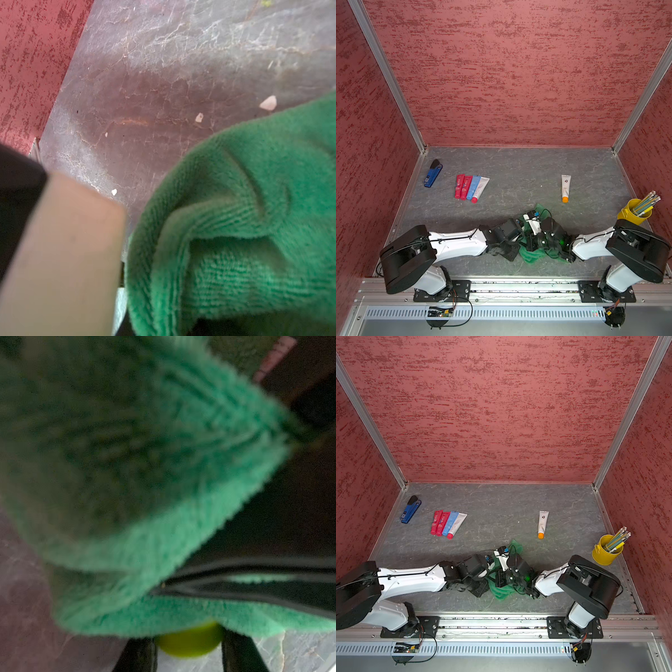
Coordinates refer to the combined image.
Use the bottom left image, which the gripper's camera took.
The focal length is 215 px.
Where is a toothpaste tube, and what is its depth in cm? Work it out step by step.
Position in the image: (189, 639)
Edge pixels: (163, 651), (223, 634)
Apparent size = √((223 − 163)² + (651 − 634)²) = 62 px
Real size ≈ 2.1 cm
Distance from the camera = focal length × real size / apparent size = 215 × 2.1 / 62 = 7.3 cm
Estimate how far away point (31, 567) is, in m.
0.084
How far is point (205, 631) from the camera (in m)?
0.074
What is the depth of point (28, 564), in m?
0.083
